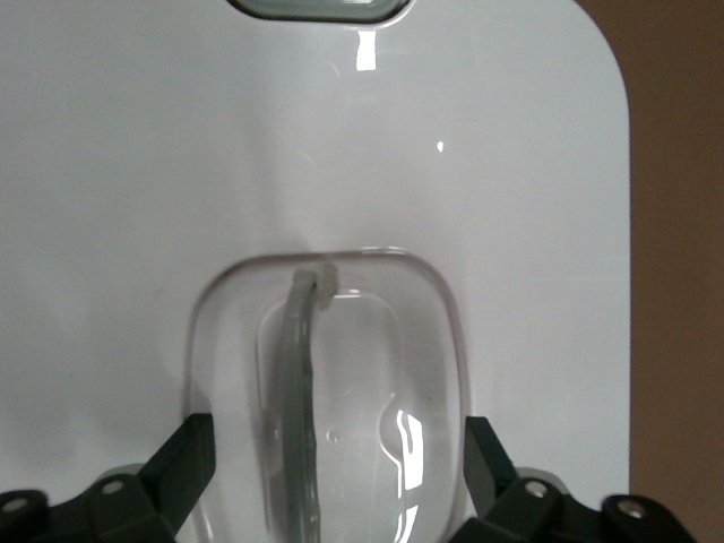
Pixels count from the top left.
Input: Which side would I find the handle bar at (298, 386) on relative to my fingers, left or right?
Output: left
